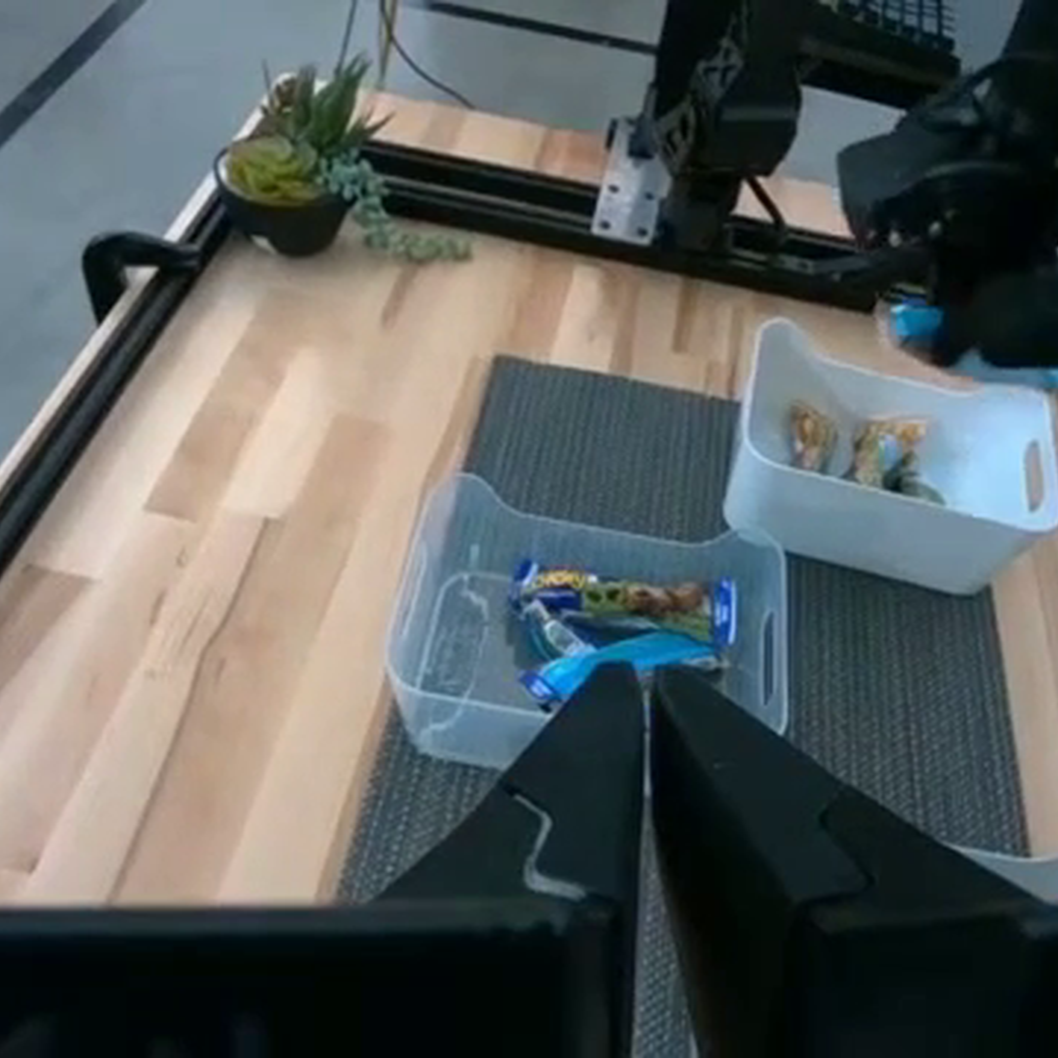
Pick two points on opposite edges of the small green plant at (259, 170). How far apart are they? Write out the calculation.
Actual size ≈ 6.4 cm
Endpoints: (227, 170), (318, 170)
Apparent size = 318 − 227 = 91 px
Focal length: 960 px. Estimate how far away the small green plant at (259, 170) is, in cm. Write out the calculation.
Depth = focal length × actual size / apparent size = 960 × 6.4 / 91 = 67.5 cm
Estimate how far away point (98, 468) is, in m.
0.595
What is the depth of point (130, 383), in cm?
64.0
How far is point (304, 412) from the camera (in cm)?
64.4
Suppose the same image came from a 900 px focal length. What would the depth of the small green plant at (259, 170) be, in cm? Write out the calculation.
Depth = focal length × actual size / apparent size = 900 × 6.4 / 91 = 63.3 cm
